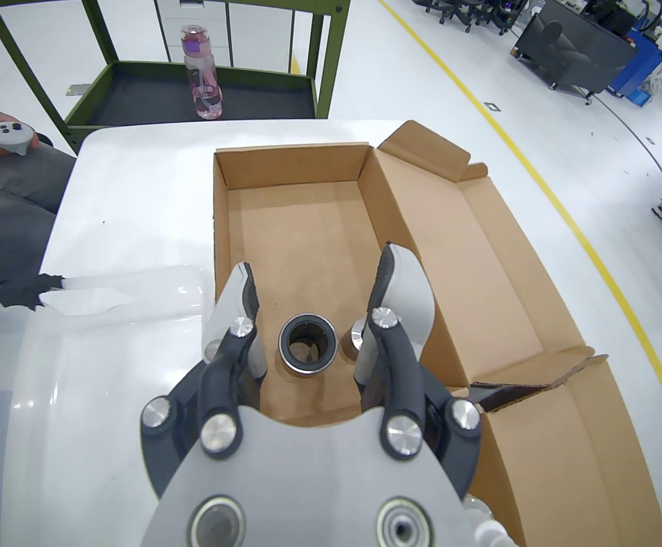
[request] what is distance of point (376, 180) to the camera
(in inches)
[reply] The camera is 13.6 inches from point (376, 180).
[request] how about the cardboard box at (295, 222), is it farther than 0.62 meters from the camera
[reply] no
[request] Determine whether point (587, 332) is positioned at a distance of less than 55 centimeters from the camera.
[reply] no
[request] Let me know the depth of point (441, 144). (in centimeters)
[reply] It's 37.4 centimeters away.
